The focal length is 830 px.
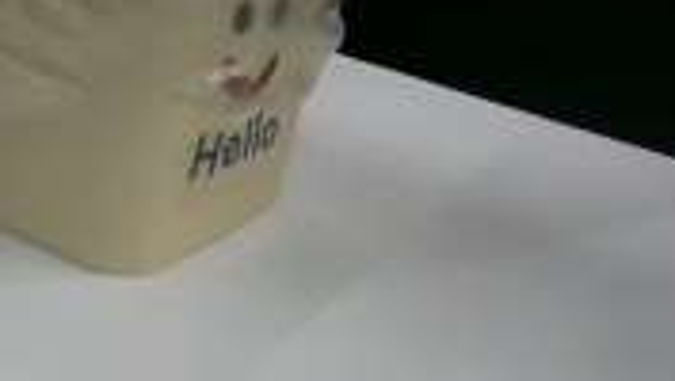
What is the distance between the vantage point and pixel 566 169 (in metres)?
0.571

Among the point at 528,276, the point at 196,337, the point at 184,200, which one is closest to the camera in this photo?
the point at 196,337

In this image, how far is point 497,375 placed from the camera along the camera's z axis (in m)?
0.332

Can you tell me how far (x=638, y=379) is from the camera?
352 millimetres

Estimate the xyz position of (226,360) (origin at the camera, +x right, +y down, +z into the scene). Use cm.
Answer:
(-4.2, 6.4, 30.5)

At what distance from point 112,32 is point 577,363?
23.0 cm

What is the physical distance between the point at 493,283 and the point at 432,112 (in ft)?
0.817

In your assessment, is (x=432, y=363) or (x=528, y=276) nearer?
(x=432, y=363)

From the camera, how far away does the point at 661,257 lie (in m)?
0.471

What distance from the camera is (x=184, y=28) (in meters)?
0.307

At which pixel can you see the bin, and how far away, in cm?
[108,150], 32.0 cm

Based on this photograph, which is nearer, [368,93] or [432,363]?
[432,363]

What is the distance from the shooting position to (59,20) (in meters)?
0.304

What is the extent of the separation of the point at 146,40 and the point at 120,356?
115 millimetres

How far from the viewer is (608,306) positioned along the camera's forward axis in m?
0.406

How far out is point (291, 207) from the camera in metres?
0.436

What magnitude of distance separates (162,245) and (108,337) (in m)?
0.056

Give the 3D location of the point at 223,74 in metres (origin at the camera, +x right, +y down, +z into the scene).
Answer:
(-0.046, -0.046, 0.335)
